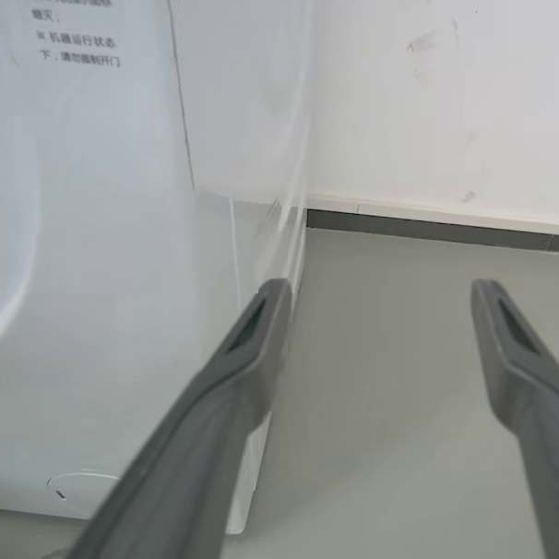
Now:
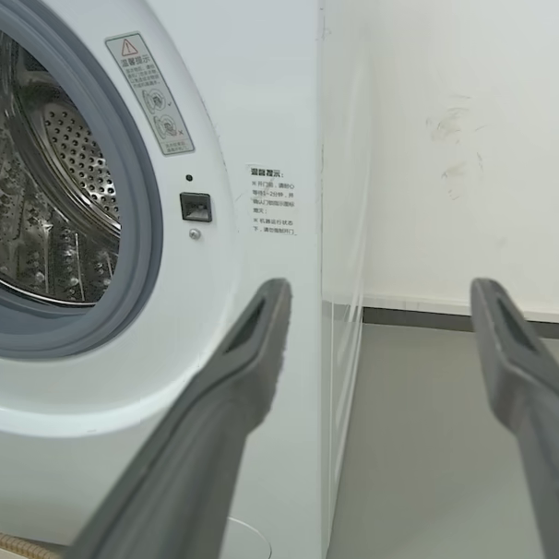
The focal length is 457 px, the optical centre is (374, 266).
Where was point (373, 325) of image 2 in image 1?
[319, 230]
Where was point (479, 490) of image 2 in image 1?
[431, 419]
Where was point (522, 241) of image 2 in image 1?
[496, 135]
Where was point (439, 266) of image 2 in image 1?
[397, 162]
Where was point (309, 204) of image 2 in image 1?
[142, 4]
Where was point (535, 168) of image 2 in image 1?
[520, 42]
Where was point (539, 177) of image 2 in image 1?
[523, 55]
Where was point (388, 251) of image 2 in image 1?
[338, 142]
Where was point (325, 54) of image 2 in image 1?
out of view
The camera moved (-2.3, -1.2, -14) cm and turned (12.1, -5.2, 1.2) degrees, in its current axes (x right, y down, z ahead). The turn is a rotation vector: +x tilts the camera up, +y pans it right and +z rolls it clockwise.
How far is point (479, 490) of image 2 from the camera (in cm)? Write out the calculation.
In image 1: (431, 419)
Lens distortion: small
With the camera's turn undone = (431, 419) rotated by (-12.1, 5.2, -1.2) degrees = (487, 538)
Shift in y = 538 − 490 = 48 px
Pixels from centre = 538 − 266 = 272 px
Depth = (focal length × move down − pixels from centre × move ahead) ÷ shift = (457 × (-1.2) − 272 × (-14)) ÷ 48 = (-548.4 − (-3808)) ÷ 48 = 3259.6 ÷ 48 = 67.9 cm
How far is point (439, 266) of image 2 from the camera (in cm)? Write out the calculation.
In image 1: (397, 162)
Lens distortion: small
With the camera's turn undone = (397, 162) rotated by (-12.1, 5.2, -1.2) degrees = (437, 259)
Shift in y = 259 − 266 = -7 px, too small to triangulate
Estimated depth ≈ 101.1 cm
